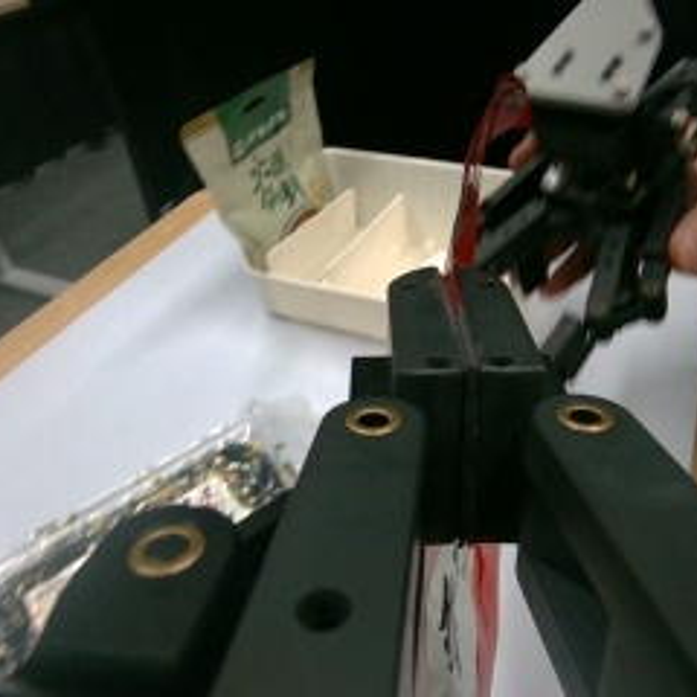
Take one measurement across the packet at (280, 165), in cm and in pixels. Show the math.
Real span ≈ 11.6 cm
Edges: (243, 94), (308, 217)
Span in the image = √((308 - 243)² + (217 - 94)²) = 139 px
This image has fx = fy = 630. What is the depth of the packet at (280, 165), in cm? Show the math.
Depth = focal length · real span / span in the image = 630 · 11.6 / 139 = 52.6 cm
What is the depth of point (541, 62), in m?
0.263
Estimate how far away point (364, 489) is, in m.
0.066
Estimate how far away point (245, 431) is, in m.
0.425
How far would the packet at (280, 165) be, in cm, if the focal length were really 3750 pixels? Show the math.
Depth = focal length · real span / span in the image = 3750 · 11.6 / 139 = 312.9 cm
